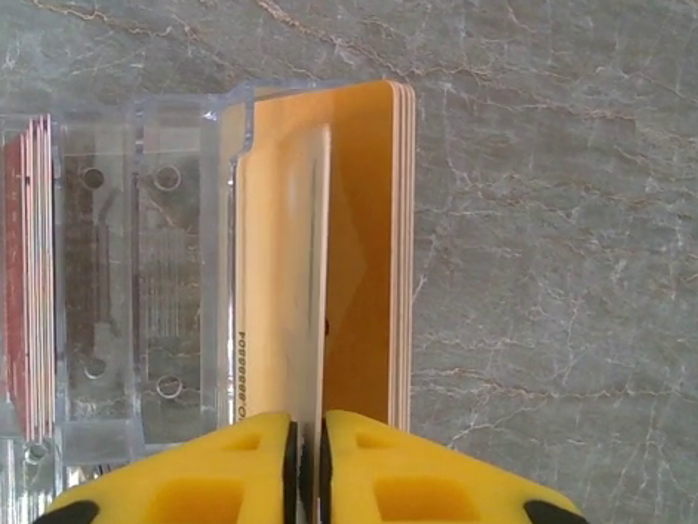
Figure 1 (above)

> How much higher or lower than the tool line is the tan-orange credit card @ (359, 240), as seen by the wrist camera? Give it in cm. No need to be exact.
Up 2 cm.
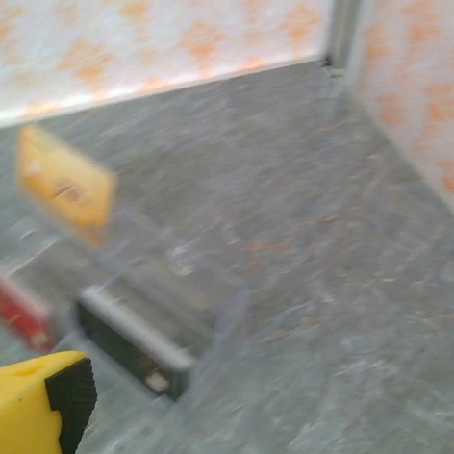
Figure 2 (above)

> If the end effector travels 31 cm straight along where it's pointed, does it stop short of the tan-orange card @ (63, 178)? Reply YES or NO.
NO.
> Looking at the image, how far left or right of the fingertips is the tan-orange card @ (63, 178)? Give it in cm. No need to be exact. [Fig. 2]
Left 15 cm.
